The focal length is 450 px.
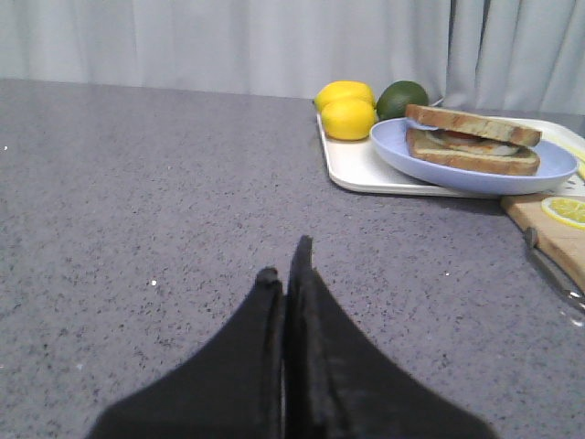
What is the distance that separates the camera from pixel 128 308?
0.977 ft

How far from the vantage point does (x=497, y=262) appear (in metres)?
0.378

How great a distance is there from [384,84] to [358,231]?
457 millimetres

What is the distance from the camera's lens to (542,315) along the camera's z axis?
0.323m

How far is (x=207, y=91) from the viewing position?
77.6cm

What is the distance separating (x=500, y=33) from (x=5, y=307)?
2.543 feet

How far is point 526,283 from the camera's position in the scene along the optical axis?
355 millimetres

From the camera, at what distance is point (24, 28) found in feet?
2.353

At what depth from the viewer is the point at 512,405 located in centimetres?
25.5

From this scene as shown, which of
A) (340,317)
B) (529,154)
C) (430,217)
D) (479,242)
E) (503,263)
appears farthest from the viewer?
(529,154)

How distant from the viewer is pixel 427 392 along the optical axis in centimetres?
6.5

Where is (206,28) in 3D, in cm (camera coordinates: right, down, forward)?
(-14.0, -27.3, 72.3)

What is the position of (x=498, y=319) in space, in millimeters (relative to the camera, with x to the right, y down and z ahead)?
(144, 84, 316)

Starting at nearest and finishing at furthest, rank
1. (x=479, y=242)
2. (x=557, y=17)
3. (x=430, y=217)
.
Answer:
(x=479, y=242), (x=430, y=217), (x=557, y=17)

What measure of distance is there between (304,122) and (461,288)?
39.1 cm

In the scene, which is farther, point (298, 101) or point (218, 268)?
point (298, 101)

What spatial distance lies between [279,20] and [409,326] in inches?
22.40

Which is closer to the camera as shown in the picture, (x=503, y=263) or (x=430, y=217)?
(x=503, y=263)

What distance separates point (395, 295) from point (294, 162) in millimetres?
243

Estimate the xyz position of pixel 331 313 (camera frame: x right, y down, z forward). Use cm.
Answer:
(0.8, 2.3, 9.2)

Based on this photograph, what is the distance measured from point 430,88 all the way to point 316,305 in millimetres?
762

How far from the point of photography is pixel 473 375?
10.71 inches

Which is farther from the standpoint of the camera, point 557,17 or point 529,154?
point 557,17
